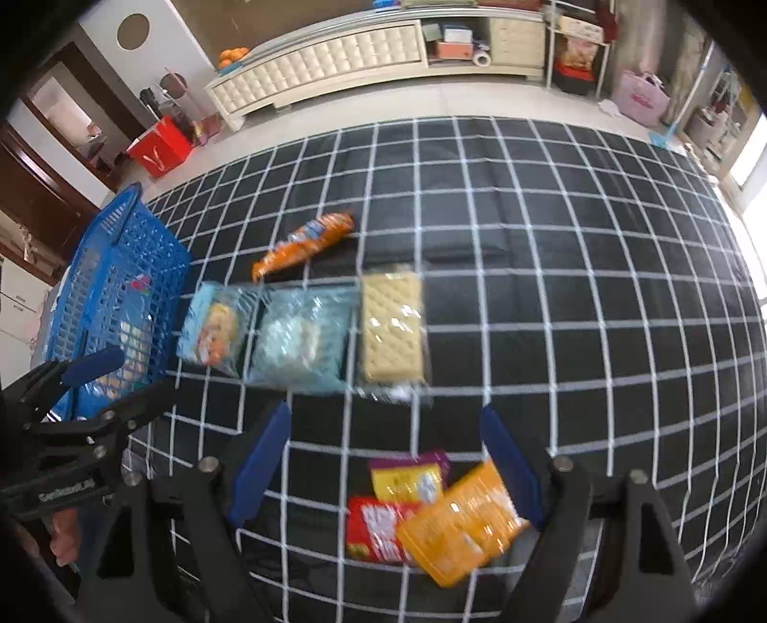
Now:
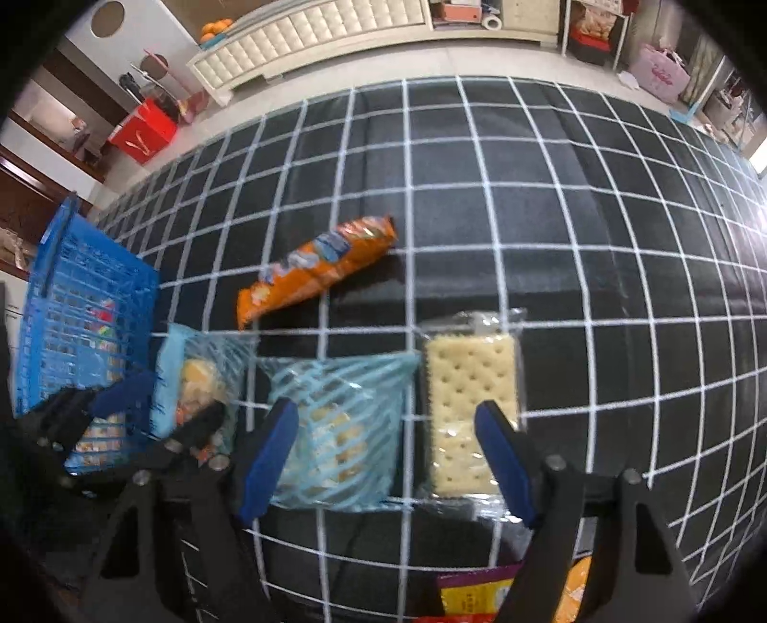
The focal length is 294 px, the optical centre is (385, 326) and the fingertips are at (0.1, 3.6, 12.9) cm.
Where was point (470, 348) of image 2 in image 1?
[388, 279]
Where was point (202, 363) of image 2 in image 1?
[224, 302]
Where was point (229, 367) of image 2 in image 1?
[243, 304]
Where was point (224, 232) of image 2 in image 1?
[244, 226]
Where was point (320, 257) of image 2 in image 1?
[307, 236]
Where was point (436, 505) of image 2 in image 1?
[368, 391]
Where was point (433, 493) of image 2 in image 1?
[364, 377]
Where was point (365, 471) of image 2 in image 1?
[320, 354]
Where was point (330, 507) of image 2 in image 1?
[296, 387]
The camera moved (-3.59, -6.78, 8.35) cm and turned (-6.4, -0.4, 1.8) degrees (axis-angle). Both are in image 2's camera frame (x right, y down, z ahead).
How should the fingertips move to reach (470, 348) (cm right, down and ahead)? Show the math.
Same point in image 1: (388, 279)
Lens distortion: small
Corrected for the turn = (388, 279) rotated by (6.4, 0.4, -1.8) degrees = (388, 244)
Disparity in y = 244 - 348 = -104 px
Pixels from centre = 244 - 326 = -82 px
Depth = (focal length · move down - pixels from centre · move ahead) / disparity = (294 · (-6.78) - (-82) · 8.35) / (-104) = (-1993.32 - (-684.7)) / (-104) = -1308.62 / (-104) = 12.6 cm
Right of the camera ≈ 3.8 cm
Down from the camera ≈ 1.0 cm
Offset = (right, down, depth) - fingertips = (3.8, 1.0, 12.6) - (0.1, 3.6, 12.9) = (3.7, -2.6, -0.3) cm
If I closed now, would that point be between the fingertips? no
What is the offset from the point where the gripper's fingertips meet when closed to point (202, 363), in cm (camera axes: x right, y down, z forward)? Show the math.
Same point in image 1: (224, 302)
Lens distortion: too large to triangulate
Estimated depth ≈ 14.8 cm
Right of the camera ≈ -10.8 cm
Down from the camera ≈ 2.2 cm
Offset = (right, down, depth) - fingertips = (-10.8, 2.2, 14.8) - (0.1, 3.6, 12.9) = (-10.9, -1.4, 1.9) cm
If I closed now, would that point be between the fingertips? no
